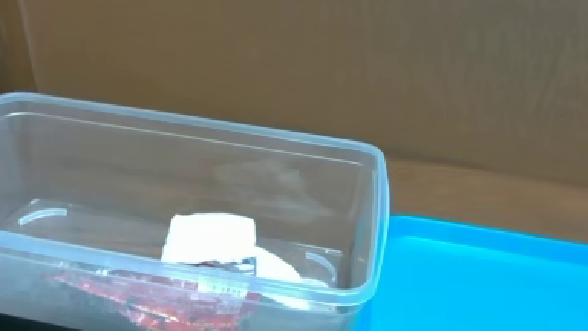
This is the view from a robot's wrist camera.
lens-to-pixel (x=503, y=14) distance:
0.534 m.
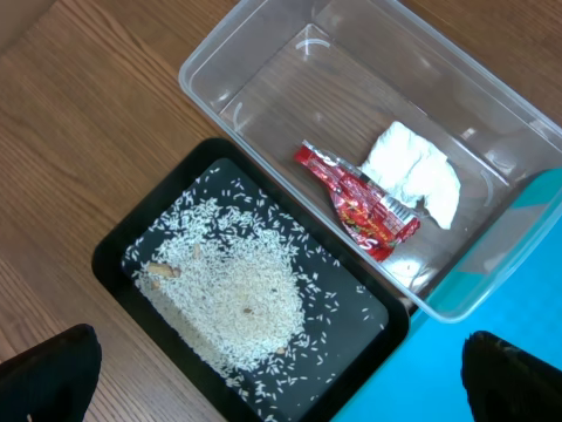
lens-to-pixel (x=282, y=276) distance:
0.397 m.
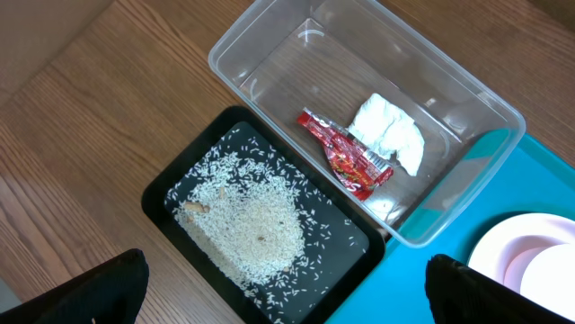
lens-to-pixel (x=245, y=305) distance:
0.382 m.
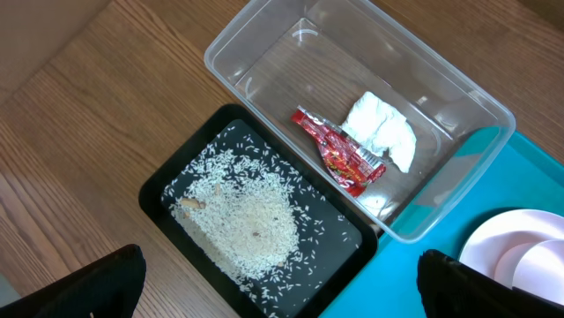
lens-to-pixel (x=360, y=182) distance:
0.360 m.
